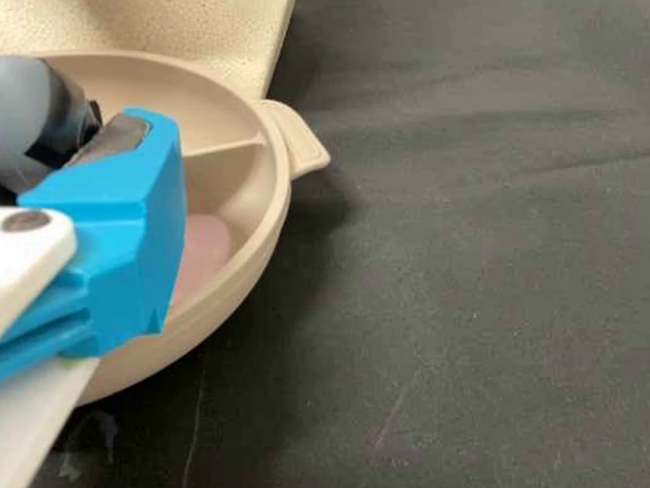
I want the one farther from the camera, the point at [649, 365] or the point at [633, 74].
That's the point at [633, 74].
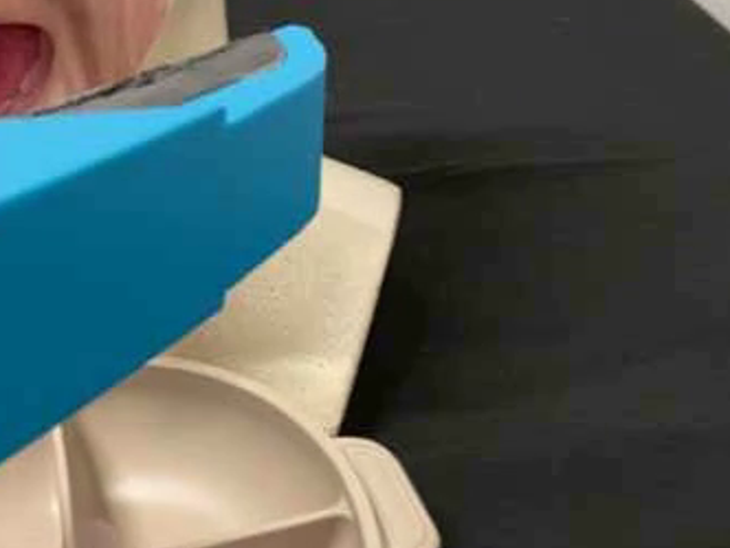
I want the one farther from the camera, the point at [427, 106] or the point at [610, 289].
That's the point at [427, 106].
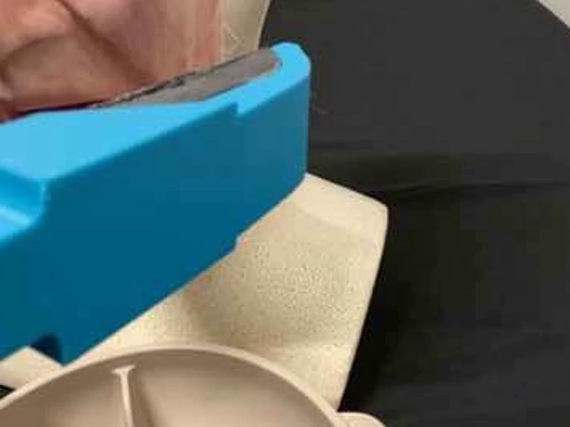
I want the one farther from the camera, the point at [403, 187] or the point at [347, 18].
That's the point at [347, 18].
